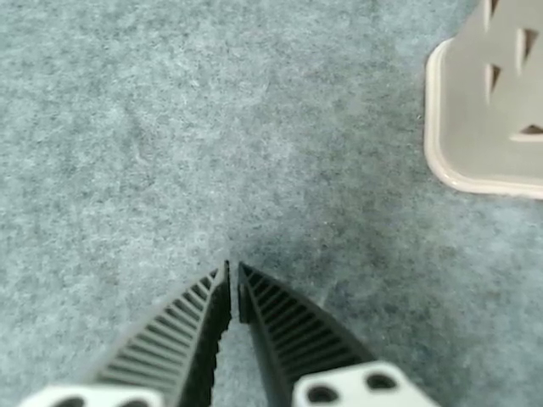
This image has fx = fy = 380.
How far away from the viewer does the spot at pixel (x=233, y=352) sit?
13.4 centimeters.
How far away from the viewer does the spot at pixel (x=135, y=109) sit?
15.4 centimeters.
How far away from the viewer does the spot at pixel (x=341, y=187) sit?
14.6 centimeters.
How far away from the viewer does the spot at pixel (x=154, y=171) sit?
14.8 centimeters.
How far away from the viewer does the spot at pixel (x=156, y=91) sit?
15.6 centimeters.
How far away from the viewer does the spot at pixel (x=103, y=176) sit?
14.8 centimeters.
